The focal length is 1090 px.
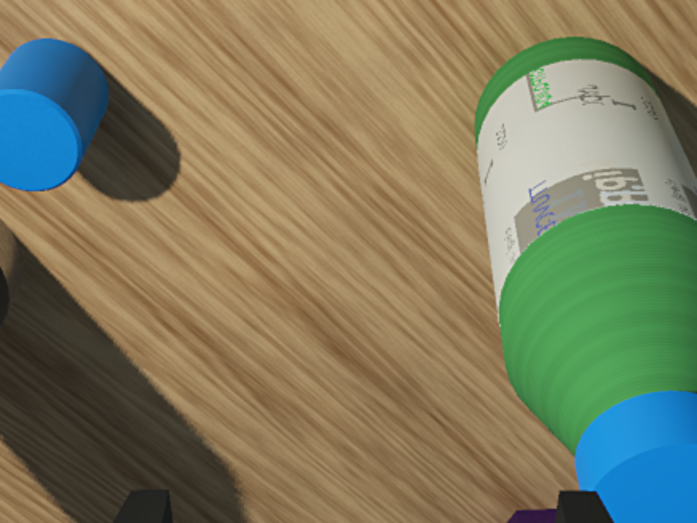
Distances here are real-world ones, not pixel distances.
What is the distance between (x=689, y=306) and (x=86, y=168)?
0.183 metres

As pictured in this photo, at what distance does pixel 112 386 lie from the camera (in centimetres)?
35.9

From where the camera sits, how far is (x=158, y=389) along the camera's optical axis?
35.9cm

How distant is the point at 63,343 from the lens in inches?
13.78

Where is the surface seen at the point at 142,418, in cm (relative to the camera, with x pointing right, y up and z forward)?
(-6.9, -5.3, 36.7)

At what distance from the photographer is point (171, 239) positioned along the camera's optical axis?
32.7 centimetres

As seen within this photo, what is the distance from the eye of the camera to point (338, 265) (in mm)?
330

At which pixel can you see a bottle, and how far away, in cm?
(619, 298), 19.9 cm

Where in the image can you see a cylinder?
(39, 115)

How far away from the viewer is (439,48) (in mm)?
290

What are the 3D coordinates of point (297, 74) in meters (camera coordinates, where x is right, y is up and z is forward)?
(-0.014, 0.050, 0.296)

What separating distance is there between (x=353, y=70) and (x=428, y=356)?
0.100 metres

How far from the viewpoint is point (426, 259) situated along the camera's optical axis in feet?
1.074

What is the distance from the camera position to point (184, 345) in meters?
0.349
